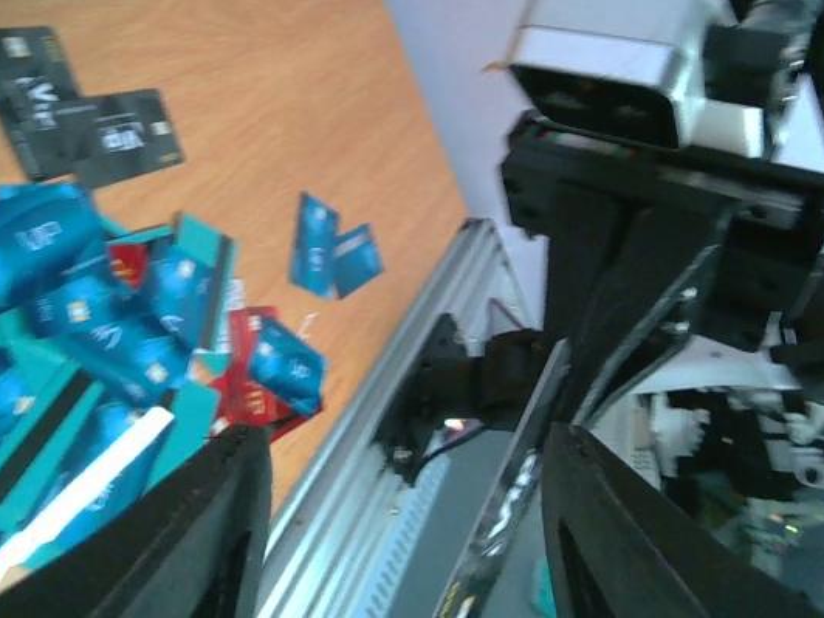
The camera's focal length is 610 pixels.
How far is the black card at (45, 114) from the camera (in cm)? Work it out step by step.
True size ~ 8.1 cm
Edge pixels: (4, 30), (71, 167)
Apparent size = sqrt((71 - 4)**2 + (167 - 30)**2) = 153 px
Distance = focal length * true size / apparent size = 610 * 8.1 / 153 = 32.3 cm
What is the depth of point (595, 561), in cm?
7.5
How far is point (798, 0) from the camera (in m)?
0.176
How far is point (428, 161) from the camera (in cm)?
75.3
